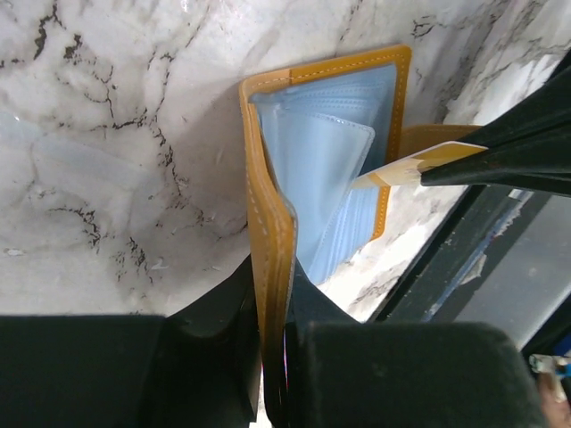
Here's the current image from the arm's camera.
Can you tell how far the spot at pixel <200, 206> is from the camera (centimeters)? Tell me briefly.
13.4 cm or so.
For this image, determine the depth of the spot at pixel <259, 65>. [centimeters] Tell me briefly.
The camera is 11.8 cm from the spot at pixel <259, 65>.
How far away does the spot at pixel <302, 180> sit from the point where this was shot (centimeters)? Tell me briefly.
Estimated at 14.0 cm.
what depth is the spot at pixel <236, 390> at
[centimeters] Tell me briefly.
It's 7.1 cm away.
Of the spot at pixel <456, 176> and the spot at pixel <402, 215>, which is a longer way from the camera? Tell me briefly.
Looks like the spot at pixel <402, 215>.
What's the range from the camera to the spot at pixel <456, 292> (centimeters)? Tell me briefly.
It's roughly 32.7 cm from the lens.
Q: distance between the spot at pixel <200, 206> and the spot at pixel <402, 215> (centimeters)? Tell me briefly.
They're about 13.1 cm apart.
